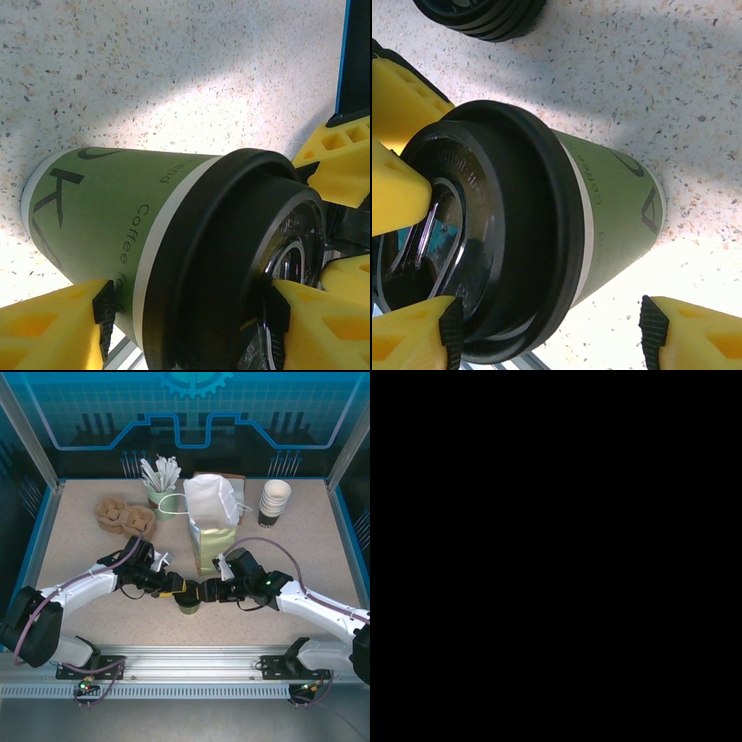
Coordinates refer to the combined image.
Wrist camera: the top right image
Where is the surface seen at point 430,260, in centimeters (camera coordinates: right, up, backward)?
(-4.4, -2.6, -11.6)

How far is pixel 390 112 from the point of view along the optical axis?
15.4 cm

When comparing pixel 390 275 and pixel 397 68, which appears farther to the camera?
pixel 397 68

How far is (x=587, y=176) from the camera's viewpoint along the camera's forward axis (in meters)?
0.11

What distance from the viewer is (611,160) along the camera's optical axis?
0.470ft

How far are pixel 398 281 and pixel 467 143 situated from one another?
2.27 inches

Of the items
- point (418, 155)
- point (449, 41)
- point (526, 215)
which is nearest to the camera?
point (526, 215)

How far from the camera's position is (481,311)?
9.0 centimetres

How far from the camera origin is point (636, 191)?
0.15 metres

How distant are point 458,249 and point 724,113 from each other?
0.470 ft

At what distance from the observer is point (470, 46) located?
29.1 cm

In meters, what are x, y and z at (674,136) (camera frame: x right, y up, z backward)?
(0.063, 0.026, -0.185)

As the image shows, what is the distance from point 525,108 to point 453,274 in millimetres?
172

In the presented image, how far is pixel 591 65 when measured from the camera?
0.22 m

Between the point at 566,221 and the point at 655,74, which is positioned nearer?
the point at 566,221

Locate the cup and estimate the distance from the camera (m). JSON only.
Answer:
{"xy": [615, 210], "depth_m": 0.126}

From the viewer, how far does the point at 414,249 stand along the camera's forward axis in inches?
4.59

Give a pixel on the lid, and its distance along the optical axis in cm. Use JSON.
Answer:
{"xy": [503, 235], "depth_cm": 8.5}
